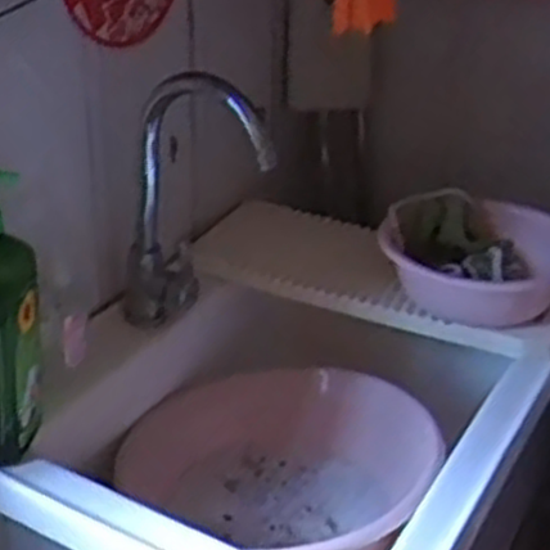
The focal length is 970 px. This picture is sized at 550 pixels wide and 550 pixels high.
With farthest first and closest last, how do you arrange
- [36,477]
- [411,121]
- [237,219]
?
1. [411,121]
2. [237,219]
3. [36,477]

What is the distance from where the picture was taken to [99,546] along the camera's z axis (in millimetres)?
852

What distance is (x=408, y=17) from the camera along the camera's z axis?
1362mm

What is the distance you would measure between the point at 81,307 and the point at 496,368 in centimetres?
48.2

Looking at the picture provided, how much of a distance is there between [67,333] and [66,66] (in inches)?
10.95

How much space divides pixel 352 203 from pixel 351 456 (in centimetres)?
52.2

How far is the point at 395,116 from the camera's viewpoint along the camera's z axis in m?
1.45

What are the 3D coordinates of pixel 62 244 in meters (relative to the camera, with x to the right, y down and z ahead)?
(-0.218, -0.031, 0.986)

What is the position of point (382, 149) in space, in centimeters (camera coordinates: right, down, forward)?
(16.4, -19.2, 148.5)

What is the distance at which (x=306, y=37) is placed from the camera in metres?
1.38

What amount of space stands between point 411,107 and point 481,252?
1.038ft

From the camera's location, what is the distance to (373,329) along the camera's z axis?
1.18 m

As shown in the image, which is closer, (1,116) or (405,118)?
(1,116)

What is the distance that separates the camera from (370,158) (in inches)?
58.98

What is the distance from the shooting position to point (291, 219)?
1329mm

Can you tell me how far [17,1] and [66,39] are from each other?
95mm

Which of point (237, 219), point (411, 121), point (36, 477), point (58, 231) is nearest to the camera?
point (36, 477)

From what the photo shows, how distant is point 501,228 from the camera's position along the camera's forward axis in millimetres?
1233

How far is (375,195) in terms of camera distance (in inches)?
59.85

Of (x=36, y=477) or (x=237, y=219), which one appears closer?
(x=36, y=477)

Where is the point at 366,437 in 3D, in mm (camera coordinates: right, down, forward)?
(102, 180, 1113)

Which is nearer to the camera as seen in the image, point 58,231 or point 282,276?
point 58,231

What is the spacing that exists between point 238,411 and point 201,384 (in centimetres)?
5.4
